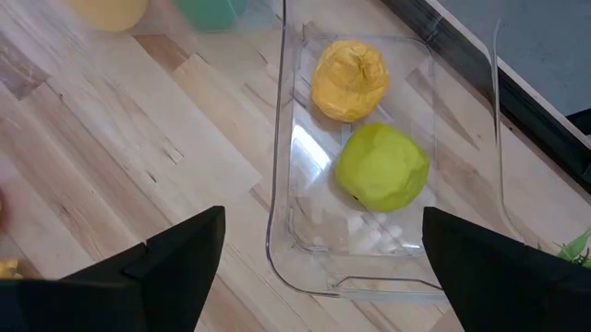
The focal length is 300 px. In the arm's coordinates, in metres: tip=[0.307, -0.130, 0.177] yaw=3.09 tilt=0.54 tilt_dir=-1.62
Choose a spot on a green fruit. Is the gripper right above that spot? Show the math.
Green fruit: at (382, 168)
Going straight down, the gripper lands at: (306, 219)
Gap right in the picture ≈ 0.057 m
Gap up in the picture ≈ 0.040 m
Picture right, in the arm's axes = (cos(yaw), sin(yaw)) = (cos(3.09), sin(3.09)) = (-0.999, 0.052)
Picture up, in the arm's axes = (-sin(yaw), cos(yaw)) = (-0.052, -0.999)
Move = gap right * picture right + gap up * picture up = 0.057 * (-0.999, 0.052) + 0.040 * (-0.052, -0.999) = (-0.059, -0.037) m
Target = tip + move = (0.307, -0.130) + (-0.059, -0.037) = (0.248, -0.167) m
Length of the move = sqrt((-0.059)^2 + (-0.037)^2) = 0.070 m
Lined up (within 0.02 m)? 0.070 >= 0.02, so no
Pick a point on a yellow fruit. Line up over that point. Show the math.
Yellow fruit: at (349, 78)
Going straight down, the gripper lands at: (306, 219)
Gap right in the picture ≈ 0.034 m
Gap up in the picture ≈ 0.118 m
Picture right, in the arm's axes = (cos(yaw), sin(yaw)) = (cos(3.09), sin(3.09)) = (-0.999, 0.052)
Picture up, in the arm's axes = (-sin(yaw), cos(yaw)) = (-0.052, -0.999)
Move = gap right * picture right + gap up * picture up = 0.034 * (-0.999, 0.052) + 0.118 * (-0.052, -0.999) = (-0.040, -0.116) m
Target = tip + move = (0.307, -0.130) + (-0.040, -0.116) = (0.267, -0.246) m
Length of the move = sqrt((-0.040)^2 + (-0.116)^2) = 0.123 m
Lined up already (within 0.02 m)? 0.123 >= 0.02, so no
